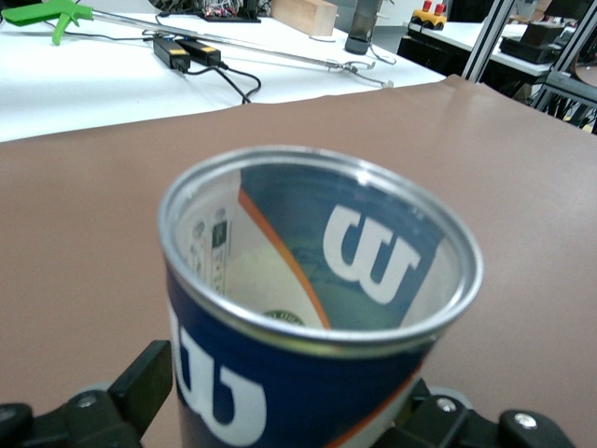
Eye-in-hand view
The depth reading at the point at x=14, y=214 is 35.4 centimetres.
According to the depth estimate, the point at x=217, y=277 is 14.2 centimetres from the camera.
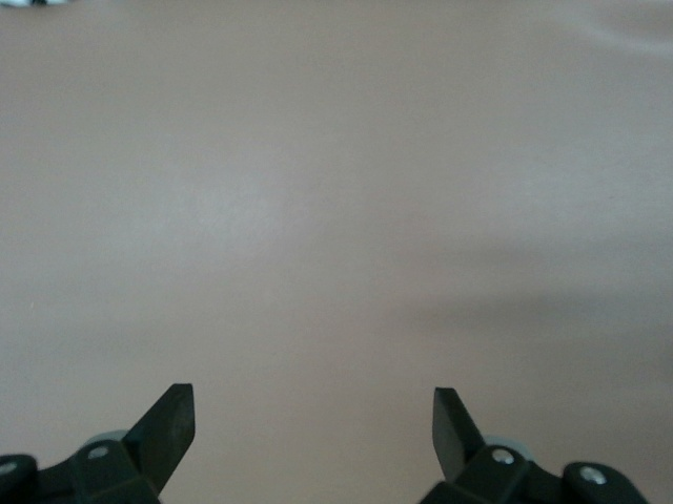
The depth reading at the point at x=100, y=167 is 57.5 centimetres.
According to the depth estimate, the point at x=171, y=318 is 58.6 centimetres from the camera.
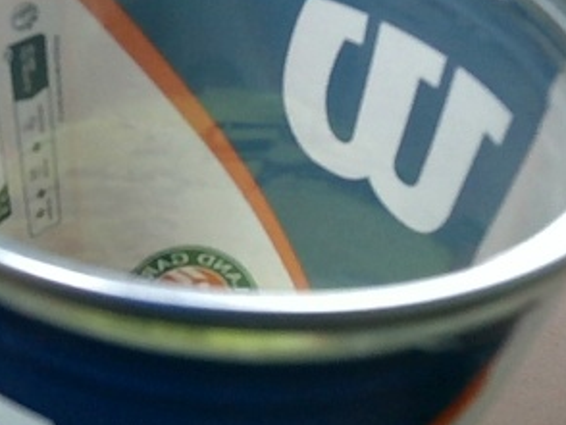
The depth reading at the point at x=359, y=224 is 15.4 centimetres.
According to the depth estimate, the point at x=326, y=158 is 15.3 centimetres from the camera.
